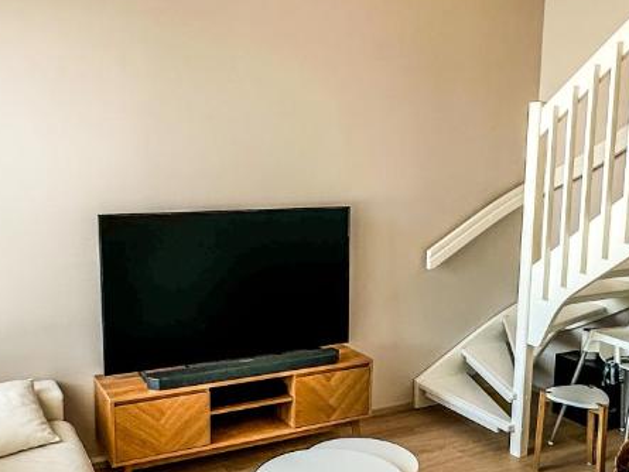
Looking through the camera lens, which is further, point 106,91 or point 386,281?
point 386,281

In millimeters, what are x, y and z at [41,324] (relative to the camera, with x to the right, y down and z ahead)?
(-1261, 412, 3345)

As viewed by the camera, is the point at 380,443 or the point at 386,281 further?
the point at 386,281

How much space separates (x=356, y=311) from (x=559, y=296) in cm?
113

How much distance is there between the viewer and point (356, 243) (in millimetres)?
4046

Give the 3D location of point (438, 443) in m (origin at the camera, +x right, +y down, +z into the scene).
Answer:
(0.68, 1.13, 3.89)

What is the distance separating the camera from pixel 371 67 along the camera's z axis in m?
3.97

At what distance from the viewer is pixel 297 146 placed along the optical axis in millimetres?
3826

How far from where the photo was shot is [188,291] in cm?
349

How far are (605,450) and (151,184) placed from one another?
2.64 m

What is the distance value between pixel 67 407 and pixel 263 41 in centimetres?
204

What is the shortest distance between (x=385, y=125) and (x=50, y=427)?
7.57 feet

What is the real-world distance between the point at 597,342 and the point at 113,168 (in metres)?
2.57

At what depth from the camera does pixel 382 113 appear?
403 cm

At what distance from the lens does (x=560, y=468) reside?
359 cm

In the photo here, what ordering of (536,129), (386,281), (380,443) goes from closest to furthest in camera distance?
(380,443) → (536,129) → (386,281)

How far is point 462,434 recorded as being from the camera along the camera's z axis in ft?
13.1

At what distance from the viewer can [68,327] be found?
3.40 metres

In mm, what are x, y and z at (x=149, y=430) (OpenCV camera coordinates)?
(-752, 889, 3274)

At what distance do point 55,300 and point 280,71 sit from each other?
158cm

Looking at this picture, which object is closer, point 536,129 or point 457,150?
point 536,129

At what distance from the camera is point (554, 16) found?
4.44 m

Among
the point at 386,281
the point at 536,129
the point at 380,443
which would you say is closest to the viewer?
the point at 380,443
